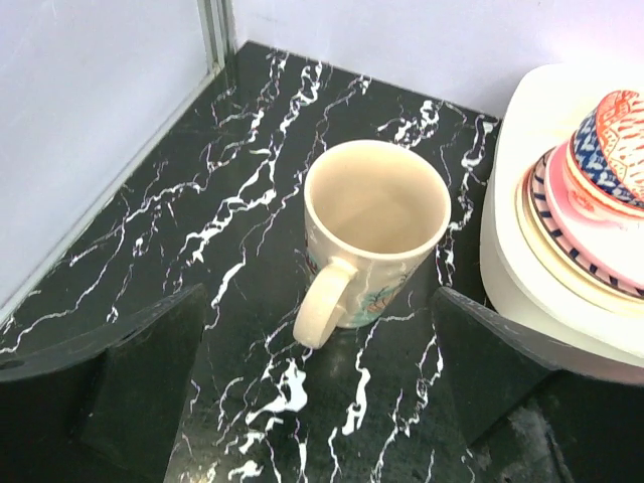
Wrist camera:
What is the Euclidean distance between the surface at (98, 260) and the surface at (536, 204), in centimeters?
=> ~42.3 centimeters.
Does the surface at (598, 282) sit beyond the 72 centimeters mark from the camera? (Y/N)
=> N.
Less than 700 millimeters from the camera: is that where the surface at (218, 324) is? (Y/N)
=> Y.
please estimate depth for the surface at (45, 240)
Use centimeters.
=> ~36.2 centimeters.
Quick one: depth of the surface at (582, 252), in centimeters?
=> ~36.5 centimeters.
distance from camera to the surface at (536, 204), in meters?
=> ~0.392 meters.
